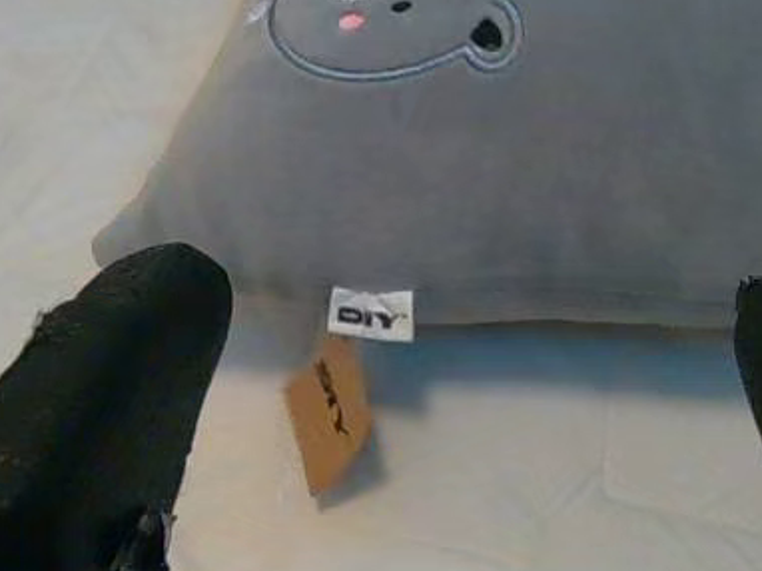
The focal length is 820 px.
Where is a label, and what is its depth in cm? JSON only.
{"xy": [356, 312], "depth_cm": 24.8}
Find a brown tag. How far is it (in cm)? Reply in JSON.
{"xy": [330, 412], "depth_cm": 29.4}
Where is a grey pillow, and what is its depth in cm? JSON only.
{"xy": [569, 58], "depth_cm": 23.5}
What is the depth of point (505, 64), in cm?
23.6
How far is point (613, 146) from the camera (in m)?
0.234
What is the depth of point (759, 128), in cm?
23.0
